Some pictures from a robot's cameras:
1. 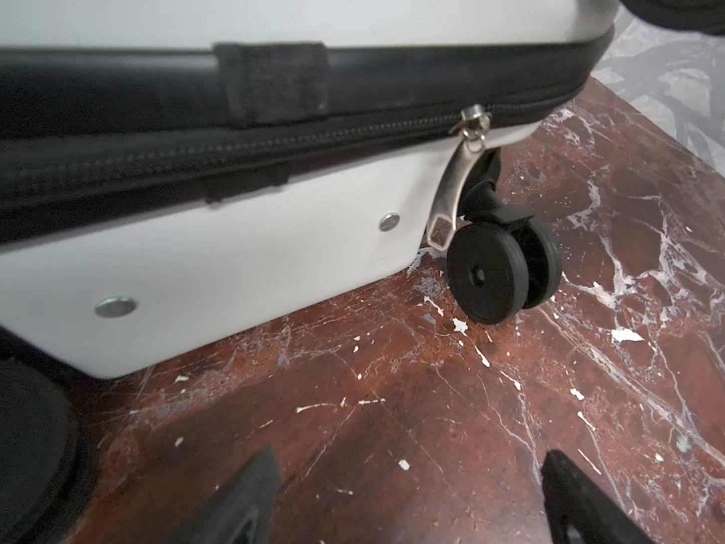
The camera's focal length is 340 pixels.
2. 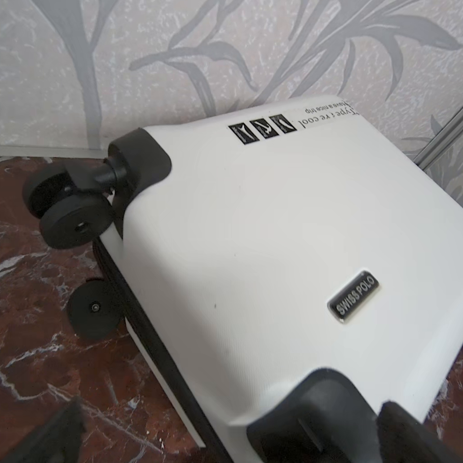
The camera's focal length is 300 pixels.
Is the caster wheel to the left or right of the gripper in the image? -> left
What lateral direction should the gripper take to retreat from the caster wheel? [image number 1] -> left
